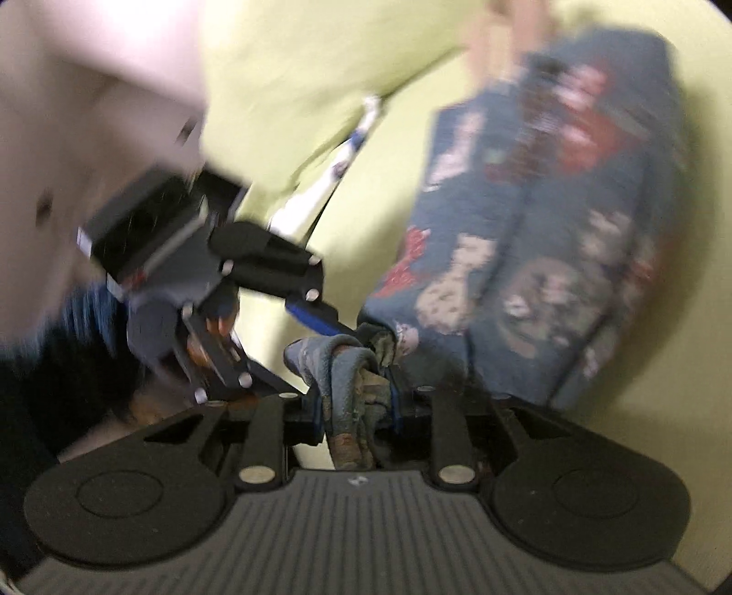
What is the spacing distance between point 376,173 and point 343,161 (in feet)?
0.531

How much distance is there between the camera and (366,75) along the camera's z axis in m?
0.454

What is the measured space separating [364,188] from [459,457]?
388 mm

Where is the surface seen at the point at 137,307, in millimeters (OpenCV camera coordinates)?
(-138, 6, 172)

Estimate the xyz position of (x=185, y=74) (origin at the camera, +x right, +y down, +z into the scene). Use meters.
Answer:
(-0.904, -1.127, 1.252)

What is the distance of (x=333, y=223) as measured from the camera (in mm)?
469

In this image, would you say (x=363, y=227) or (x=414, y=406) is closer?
(x=414, y=406)

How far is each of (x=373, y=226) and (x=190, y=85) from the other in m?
1.732

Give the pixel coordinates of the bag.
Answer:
(347,380)

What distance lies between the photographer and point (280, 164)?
0.990 metres

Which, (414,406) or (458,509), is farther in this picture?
(414,406)

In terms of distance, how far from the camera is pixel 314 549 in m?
0.039

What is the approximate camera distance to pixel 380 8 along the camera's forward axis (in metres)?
0.295

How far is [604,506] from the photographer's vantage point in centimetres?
3.9

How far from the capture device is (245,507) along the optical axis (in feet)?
0.151

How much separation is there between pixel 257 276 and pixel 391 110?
39.5 cm

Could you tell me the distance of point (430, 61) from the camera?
0.360 m

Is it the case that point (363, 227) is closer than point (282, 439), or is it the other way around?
point (282, 439)
